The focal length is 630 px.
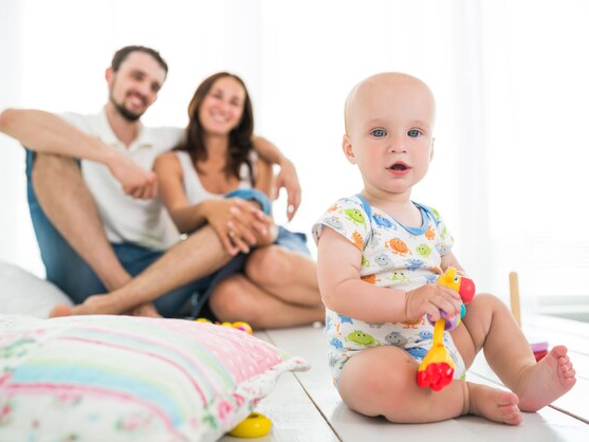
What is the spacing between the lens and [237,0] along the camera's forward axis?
3.25 meters

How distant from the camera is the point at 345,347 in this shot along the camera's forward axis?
1003mm

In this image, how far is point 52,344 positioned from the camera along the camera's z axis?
28.9 inches

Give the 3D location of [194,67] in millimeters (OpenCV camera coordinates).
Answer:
(-511, -782, 3205)

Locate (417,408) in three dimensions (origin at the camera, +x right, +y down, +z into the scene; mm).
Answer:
(175, 268, 897)

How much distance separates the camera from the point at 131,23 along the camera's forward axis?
3.19 m

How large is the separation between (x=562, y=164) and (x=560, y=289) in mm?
648

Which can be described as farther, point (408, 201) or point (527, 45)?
point (527, 45)

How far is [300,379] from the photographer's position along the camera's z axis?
1.25m

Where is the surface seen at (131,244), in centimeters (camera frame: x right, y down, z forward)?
(-61, 9, 235)

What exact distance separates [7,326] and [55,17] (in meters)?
2.55

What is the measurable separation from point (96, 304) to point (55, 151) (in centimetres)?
53

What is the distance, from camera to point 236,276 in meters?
2.20

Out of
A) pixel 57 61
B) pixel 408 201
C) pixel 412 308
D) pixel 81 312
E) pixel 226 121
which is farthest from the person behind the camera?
pixel 57 61

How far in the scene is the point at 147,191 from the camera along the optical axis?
1913 mm

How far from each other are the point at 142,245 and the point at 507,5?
7.76ft

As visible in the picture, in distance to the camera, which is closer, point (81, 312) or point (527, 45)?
point (81, 312)

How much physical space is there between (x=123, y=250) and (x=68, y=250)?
0.66ft

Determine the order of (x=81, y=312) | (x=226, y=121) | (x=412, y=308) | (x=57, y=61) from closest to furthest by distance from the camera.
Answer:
(x=412, y=308) < (x=81, y=312) < (x=226, y=121) < (x=57, y=61)

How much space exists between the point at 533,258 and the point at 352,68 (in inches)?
54.4

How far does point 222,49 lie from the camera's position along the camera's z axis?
323 centimetres

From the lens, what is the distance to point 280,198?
3126mm

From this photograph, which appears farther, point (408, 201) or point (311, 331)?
point (311, 331)
